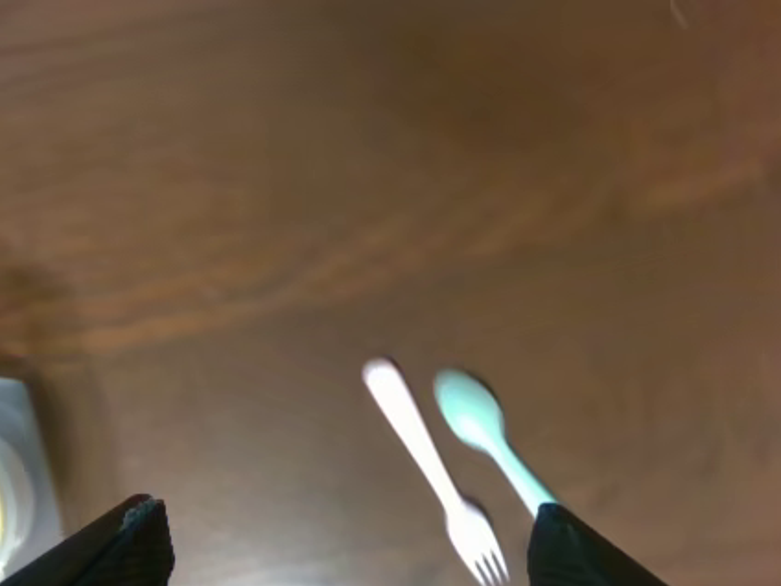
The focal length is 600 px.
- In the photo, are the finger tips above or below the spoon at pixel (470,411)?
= below
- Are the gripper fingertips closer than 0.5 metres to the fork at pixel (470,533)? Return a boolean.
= true
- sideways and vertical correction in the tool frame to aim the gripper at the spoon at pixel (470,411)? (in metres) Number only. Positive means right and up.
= (0.081, -0.136)
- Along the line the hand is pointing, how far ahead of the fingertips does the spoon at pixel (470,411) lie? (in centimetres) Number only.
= 25.5
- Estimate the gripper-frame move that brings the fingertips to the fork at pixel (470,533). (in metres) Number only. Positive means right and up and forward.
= (0.082, -0.207, 0.223)
